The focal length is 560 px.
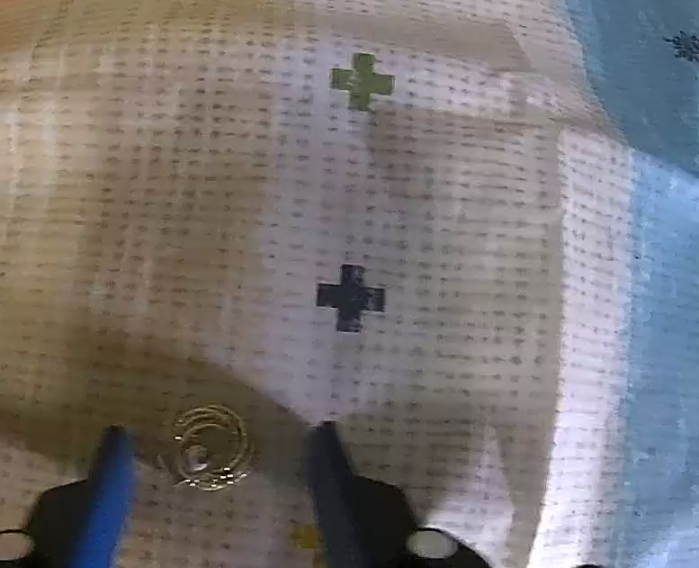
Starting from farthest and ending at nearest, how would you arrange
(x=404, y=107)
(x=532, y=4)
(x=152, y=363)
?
(x=532, y=4) → (x=404, y=107) → (x=152, y=363)

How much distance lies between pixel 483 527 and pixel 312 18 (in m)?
0.143

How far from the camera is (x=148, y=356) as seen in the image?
0.393ft

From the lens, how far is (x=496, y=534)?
118mm

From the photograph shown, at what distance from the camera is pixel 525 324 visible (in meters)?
0.132

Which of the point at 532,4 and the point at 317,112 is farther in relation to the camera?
the point at 532,4

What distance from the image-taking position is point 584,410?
131 millimetres

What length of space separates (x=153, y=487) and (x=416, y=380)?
0.065 metres

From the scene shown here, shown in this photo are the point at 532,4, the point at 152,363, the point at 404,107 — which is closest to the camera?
the point at 152,363

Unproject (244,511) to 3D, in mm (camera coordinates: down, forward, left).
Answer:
(50, 112, 22)

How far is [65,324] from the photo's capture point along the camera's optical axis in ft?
0.389

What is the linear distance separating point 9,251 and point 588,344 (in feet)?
0.497

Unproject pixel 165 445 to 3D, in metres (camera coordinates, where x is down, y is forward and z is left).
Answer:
(0.036, 0.115, 0.040)

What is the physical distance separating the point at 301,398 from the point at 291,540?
0.032m

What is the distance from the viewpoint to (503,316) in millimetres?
132

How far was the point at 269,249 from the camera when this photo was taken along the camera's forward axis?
0.131m

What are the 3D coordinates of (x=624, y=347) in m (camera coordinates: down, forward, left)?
(0.016, 0.138, -0.077)

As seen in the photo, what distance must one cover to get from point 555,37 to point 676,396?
122 mm

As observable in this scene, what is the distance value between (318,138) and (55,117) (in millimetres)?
70

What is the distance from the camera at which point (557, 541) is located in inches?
4.76

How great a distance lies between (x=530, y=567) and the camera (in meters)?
0.118

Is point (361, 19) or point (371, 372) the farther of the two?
point (361, 19)

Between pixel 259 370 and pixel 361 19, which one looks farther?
pixel 361 19
